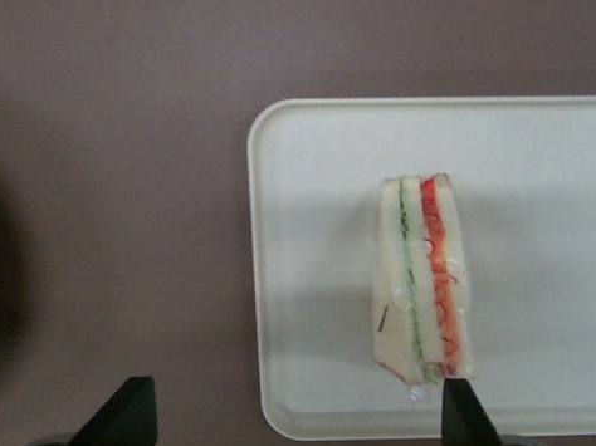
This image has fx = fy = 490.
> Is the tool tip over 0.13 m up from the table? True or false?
true
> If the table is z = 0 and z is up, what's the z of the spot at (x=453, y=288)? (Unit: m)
Its height is 0.081 m.
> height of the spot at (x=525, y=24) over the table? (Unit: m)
It's 0.000 m up.
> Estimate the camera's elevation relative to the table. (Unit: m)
The camera is at 0.359 m.
